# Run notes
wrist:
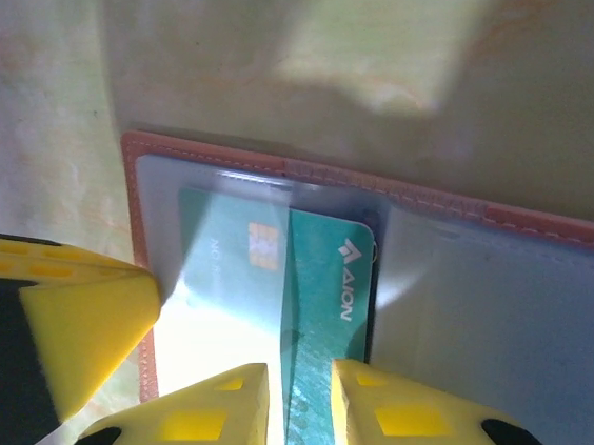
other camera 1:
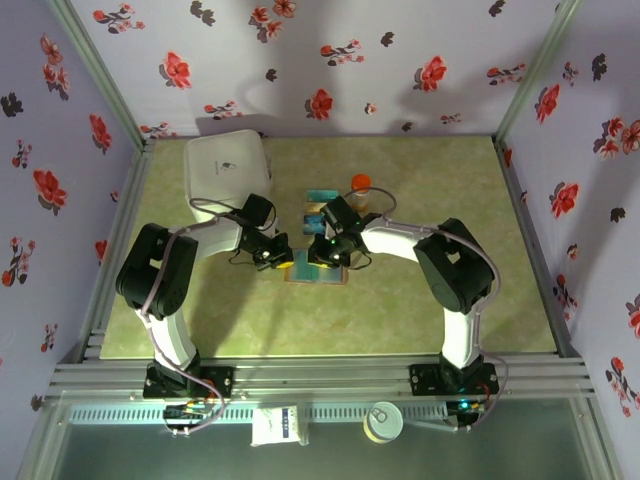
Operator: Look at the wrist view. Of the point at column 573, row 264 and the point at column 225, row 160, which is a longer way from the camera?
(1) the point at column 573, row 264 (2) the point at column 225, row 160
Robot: 2
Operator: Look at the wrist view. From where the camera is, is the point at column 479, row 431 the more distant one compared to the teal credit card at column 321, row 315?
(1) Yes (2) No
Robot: 2
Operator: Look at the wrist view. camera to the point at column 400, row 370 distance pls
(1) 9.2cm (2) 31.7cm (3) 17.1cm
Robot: 1
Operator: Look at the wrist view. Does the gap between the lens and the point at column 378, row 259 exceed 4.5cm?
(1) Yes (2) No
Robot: 1
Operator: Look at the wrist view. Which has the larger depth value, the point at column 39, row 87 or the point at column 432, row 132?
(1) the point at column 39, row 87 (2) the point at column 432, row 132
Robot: 1
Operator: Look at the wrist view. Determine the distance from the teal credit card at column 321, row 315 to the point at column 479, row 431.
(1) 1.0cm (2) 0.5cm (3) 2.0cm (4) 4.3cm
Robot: 4
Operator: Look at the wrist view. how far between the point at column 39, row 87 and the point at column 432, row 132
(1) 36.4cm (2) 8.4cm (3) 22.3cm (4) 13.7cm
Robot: 4
